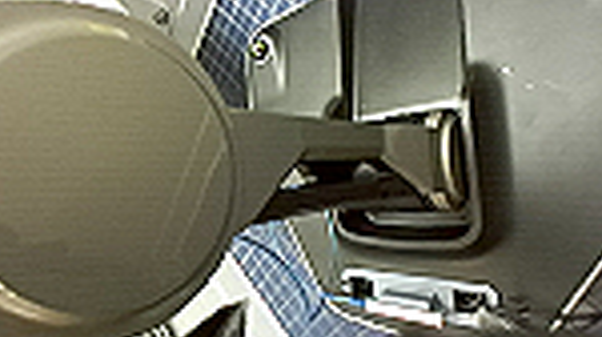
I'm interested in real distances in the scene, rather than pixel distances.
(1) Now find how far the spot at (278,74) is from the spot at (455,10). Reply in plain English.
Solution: ~0.319 m
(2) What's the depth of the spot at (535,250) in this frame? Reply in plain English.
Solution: Roughly 0.403 m.
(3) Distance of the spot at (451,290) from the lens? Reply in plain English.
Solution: I'd estimate 0.456 m.
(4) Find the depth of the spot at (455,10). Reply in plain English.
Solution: The camera is 0.492 m from the spot at (455,10).
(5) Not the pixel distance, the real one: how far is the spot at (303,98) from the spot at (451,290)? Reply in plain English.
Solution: It comes to 0.388 m.
